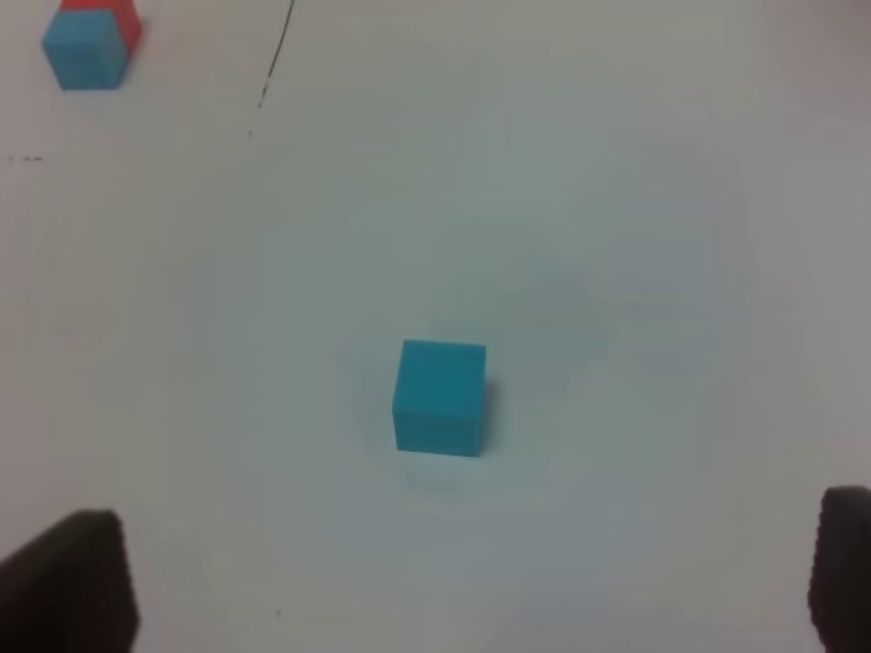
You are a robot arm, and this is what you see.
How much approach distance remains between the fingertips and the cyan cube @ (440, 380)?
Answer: 26.3 cm
